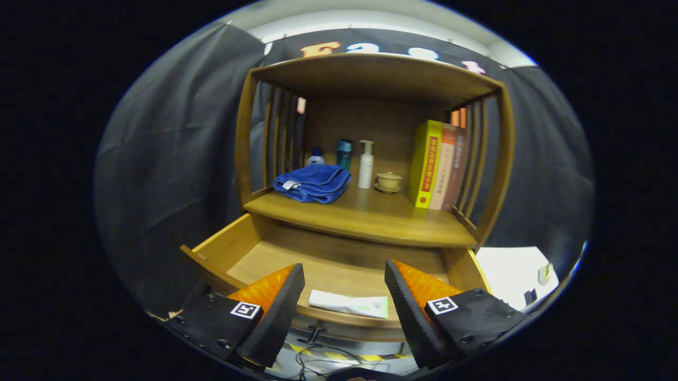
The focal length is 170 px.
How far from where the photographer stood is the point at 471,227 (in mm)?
336

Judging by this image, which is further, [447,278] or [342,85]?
[342,85]

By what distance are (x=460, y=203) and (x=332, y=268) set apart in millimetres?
402

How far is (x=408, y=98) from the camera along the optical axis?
498mm

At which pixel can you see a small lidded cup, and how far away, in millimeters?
(388, 181), 595 millimeters

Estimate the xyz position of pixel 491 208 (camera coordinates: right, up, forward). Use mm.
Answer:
(314, -26, 267)

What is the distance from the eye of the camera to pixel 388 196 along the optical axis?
0.572m

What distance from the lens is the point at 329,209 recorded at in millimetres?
428

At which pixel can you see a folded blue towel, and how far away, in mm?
(313, 184), 462 mm

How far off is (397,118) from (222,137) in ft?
2.864

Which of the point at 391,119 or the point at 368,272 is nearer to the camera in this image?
the point at 368,272

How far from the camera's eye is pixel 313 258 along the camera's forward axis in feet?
1.298

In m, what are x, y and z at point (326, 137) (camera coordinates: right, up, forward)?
(-0.070, 0.284, 0.673)

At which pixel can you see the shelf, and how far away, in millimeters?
(365, 217), 400 millimeters

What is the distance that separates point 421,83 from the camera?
1.126 ft

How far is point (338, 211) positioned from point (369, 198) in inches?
5.99

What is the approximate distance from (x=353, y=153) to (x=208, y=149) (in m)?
0.723

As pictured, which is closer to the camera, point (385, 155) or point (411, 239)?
point (411, 239)

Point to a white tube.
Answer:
(348, 304)

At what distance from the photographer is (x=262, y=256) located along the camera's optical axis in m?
0.375

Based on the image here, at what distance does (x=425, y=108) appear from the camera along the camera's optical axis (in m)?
0.546
